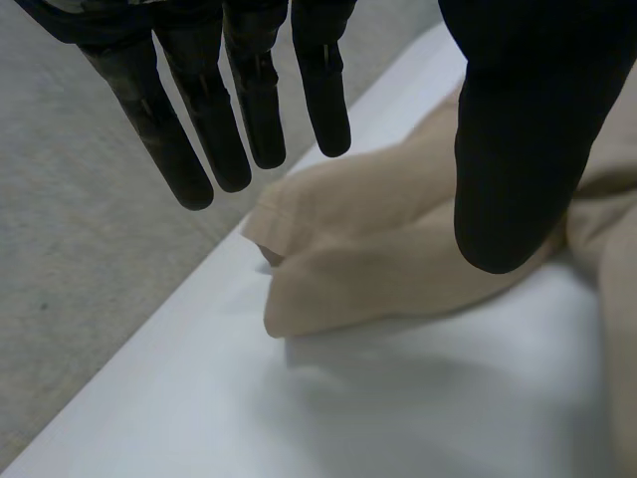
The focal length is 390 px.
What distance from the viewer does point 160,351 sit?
43.3cm

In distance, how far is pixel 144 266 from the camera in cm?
52.1

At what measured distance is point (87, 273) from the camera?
1.579ft

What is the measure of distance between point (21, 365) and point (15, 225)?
0.160m

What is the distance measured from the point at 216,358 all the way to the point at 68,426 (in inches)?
8.29

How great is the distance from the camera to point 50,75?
1.520 ft

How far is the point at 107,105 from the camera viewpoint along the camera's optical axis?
19.64 inches

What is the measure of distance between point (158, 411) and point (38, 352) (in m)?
0.208

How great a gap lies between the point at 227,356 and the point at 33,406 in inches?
10.98

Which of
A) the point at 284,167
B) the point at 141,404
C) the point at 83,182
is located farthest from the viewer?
the point at 284,167

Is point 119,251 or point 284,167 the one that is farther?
point 284,167

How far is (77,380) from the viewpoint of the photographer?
471mm

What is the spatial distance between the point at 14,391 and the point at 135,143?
1.071ft

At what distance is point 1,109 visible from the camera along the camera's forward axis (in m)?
0.436

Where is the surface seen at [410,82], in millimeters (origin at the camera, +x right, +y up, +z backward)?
(142, 250, -607)

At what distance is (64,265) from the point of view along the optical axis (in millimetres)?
467

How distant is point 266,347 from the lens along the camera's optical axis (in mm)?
331

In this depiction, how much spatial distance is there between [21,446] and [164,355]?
0.660 ft

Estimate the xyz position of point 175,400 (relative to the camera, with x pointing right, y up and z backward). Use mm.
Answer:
(-130, -143, -350)

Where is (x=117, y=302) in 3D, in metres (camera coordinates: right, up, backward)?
(-0.260, -0.077, -0.500)

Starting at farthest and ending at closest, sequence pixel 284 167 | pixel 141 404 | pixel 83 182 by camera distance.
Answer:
pixel 284 167, pixel 83 182, pixel 141 404

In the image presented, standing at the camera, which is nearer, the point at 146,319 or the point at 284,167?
the point at 146,319

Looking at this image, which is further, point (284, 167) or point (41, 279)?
point (284, 167)
